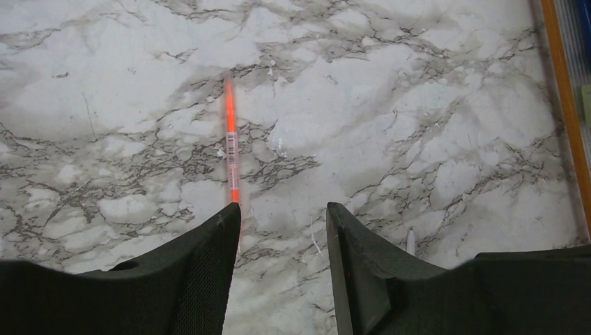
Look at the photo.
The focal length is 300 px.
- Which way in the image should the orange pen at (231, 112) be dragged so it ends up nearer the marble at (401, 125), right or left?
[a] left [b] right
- b
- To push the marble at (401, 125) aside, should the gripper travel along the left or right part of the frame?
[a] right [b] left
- a
